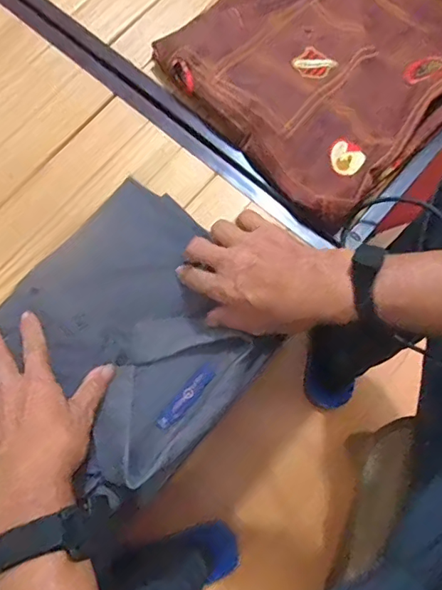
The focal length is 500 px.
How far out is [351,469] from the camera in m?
0.833

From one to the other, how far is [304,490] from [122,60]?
0.688 meters

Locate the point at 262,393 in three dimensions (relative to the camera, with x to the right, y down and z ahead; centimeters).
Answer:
(7.9, 19.0, 95.2)

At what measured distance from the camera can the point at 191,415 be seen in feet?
1.518

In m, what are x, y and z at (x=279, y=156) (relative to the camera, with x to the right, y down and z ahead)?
(0.061, -0.144, 0.530)

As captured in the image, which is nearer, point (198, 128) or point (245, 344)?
point (245, 344)

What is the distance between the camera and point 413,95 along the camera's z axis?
542mm

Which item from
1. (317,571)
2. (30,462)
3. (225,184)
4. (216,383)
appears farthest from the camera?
(317,571)

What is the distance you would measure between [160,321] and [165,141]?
20.4 cm

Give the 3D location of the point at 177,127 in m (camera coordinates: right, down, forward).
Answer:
(-0.047, -0.183, 0.561)

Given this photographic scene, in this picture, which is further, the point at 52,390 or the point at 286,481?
the point at 286,481

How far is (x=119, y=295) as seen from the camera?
0.502m

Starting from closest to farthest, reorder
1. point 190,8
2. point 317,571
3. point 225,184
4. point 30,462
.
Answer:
point 30,462
point 225,184
point 190,8
point 317,571

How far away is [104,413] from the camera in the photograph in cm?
45.8

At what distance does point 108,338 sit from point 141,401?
0.069 meters

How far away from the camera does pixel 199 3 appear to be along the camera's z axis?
2.052 feet

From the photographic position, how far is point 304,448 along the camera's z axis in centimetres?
84.1

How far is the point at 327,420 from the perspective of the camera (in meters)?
0.850

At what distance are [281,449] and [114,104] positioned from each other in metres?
0.666

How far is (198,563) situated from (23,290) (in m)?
0.441

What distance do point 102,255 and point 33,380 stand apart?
0.147m

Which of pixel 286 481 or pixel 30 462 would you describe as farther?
pixel 286 481

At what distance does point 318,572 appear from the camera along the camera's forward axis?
791 mm
